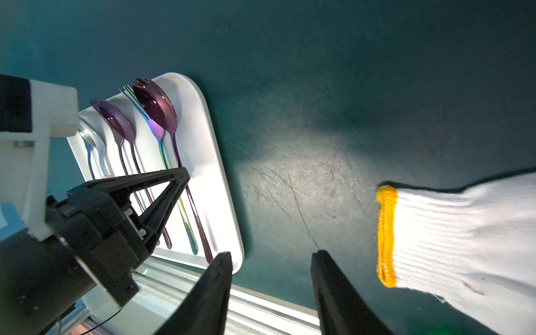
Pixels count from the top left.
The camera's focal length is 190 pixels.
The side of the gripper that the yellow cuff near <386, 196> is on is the right.
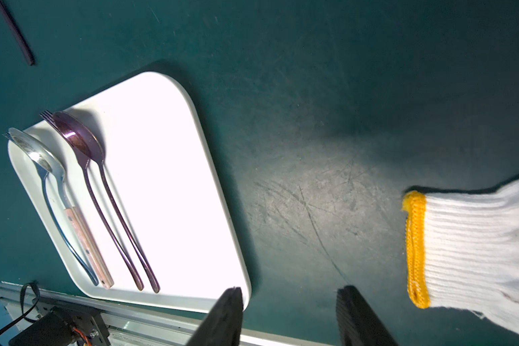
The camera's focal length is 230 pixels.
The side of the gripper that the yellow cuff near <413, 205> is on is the right.
